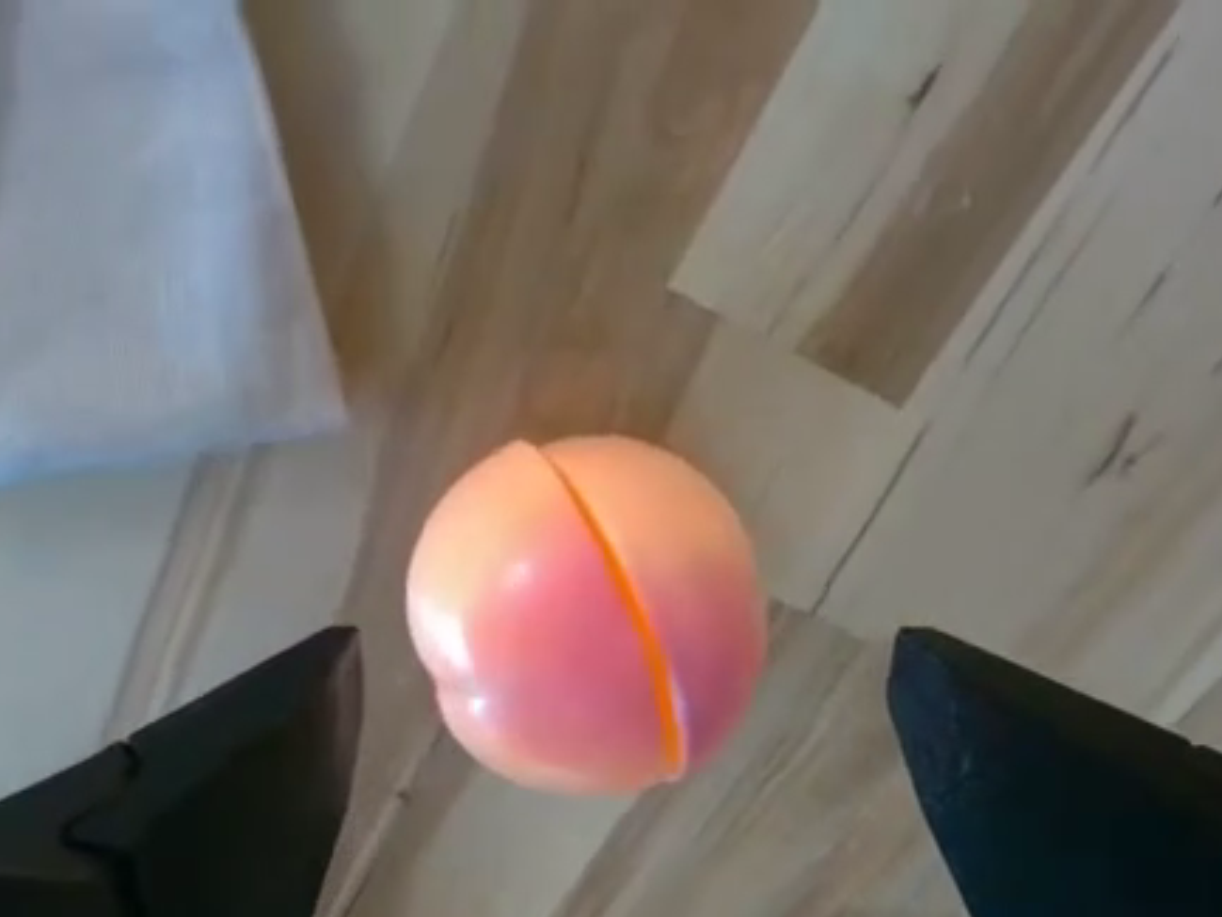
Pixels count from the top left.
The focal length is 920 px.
the pink-orange toy peach est. width: 2 in
